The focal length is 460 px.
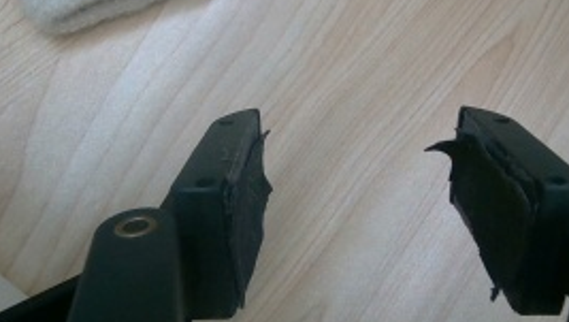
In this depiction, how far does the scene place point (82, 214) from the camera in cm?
17.4

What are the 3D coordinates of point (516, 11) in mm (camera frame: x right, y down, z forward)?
(107, -69, 202)

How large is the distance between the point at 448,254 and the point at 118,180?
5.09 inches

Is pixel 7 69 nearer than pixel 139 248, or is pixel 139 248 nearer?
pixel 139 248

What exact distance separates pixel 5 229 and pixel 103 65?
0.068 meters

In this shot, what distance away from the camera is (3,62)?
18.2cm

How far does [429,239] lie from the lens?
0.179 metres

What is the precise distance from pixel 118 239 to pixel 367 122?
0.130 m

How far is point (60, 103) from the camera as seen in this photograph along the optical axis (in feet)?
0.593

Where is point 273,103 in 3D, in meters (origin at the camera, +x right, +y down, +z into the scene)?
(-0.004, -0.023, 0.185)

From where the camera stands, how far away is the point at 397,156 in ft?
0.606

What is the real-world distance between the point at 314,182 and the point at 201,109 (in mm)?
52

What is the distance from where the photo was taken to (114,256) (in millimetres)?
70

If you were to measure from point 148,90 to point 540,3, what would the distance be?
179 mm

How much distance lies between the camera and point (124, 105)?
0.182 metres

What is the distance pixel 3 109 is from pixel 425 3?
174mm

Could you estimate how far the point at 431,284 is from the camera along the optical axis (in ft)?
0.577

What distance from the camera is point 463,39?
197 mm

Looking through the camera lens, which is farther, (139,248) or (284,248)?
(284,248)

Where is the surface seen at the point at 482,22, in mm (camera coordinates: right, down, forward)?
(89, -62, 200)
